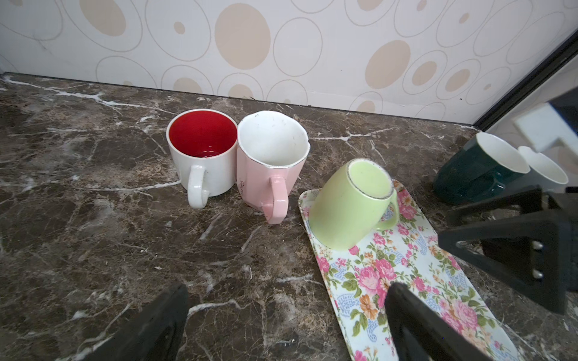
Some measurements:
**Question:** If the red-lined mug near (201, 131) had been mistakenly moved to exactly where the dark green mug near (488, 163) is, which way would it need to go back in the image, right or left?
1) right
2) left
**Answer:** 2

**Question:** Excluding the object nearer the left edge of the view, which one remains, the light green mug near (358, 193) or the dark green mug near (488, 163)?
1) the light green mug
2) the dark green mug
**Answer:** 2

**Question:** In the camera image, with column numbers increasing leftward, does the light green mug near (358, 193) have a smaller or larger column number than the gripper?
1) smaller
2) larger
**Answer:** 1

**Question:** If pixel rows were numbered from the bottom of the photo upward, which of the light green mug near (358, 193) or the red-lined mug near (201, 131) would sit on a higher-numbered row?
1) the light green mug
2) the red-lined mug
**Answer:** 2

